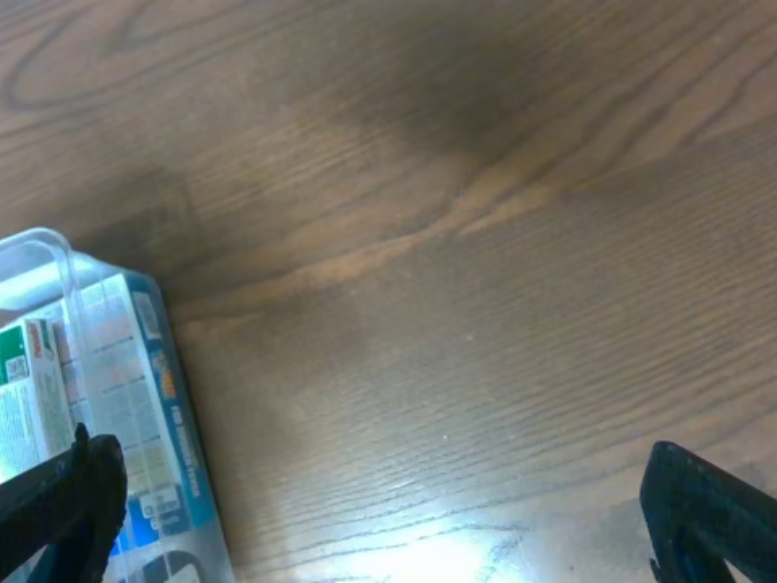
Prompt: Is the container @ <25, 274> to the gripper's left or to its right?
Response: left

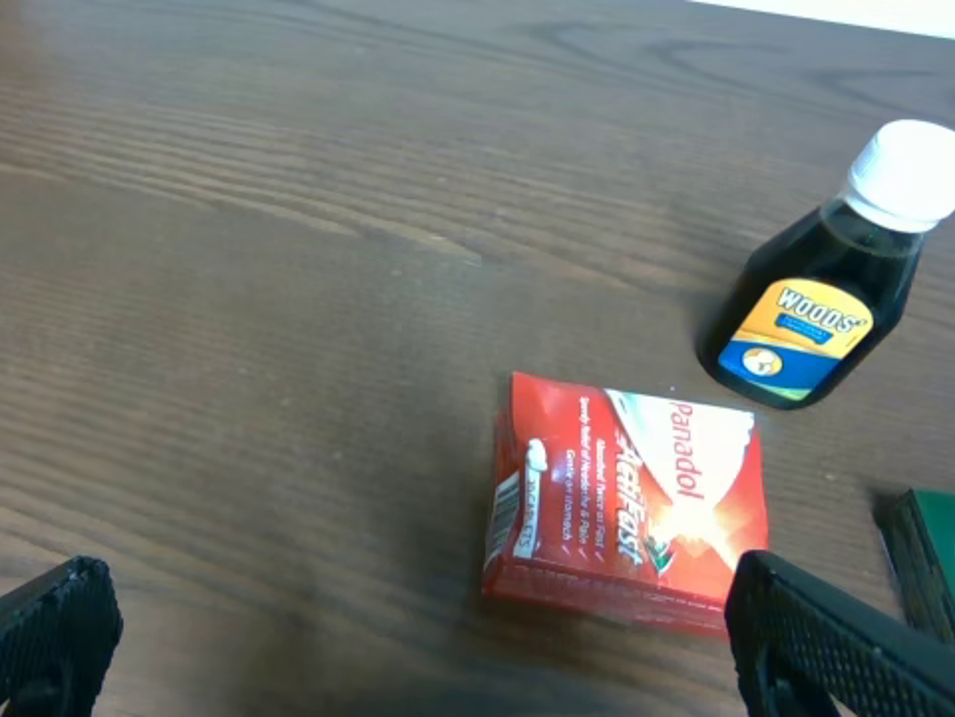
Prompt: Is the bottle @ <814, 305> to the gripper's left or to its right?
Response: right

